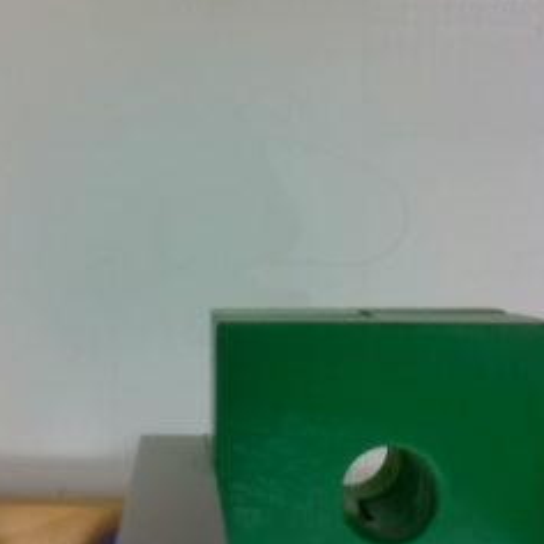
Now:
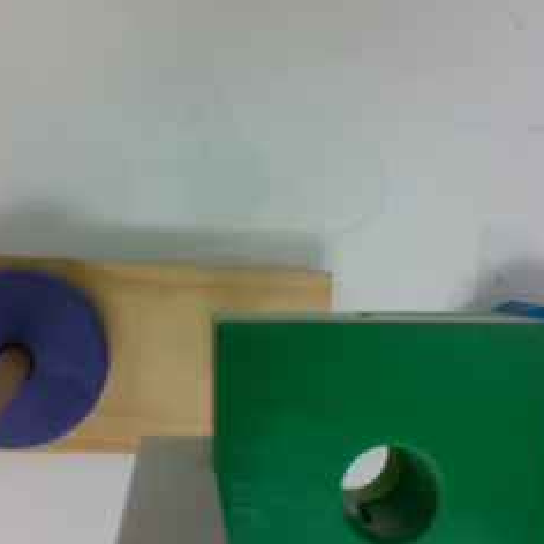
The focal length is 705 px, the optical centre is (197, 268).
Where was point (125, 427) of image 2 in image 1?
out of view
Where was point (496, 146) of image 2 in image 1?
out of view
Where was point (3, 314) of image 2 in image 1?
out of view
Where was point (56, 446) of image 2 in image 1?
out of view
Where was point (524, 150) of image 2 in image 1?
out of view
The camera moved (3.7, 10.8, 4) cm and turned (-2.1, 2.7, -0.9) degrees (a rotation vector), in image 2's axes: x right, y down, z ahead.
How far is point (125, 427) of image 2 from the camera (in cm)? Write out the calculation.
In image 1: out of view, so can't triangulate
Depth by eye ≈ 31.7 cm
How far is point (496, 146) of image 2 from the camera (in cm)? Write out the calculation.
In image 1: out of view, so can't triangulate
Depth by eye ≈ 34.2 cm
